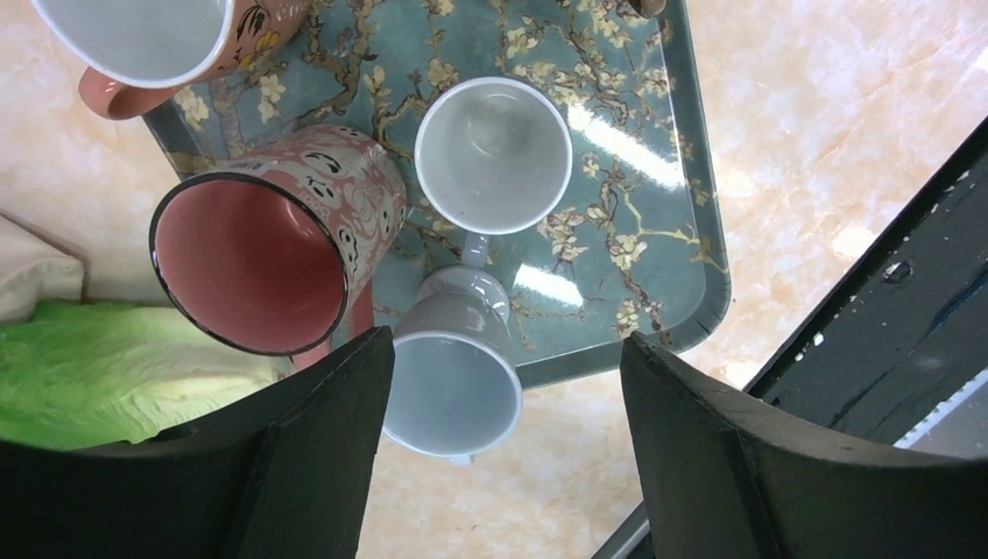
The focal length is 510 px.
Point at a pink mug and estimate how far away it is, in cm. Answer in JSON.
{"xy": [276, 227], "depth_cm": 29.3}
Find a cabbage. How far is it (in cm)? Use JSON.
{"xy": [114, 372], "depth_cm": 29.9}
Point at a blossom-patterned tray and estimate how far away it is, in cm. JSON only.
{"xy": [615, 270], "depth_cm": 33.6}
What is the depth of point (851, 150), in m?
0.299
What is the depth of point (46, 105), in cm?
31.1
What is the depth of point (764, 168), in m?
0.306
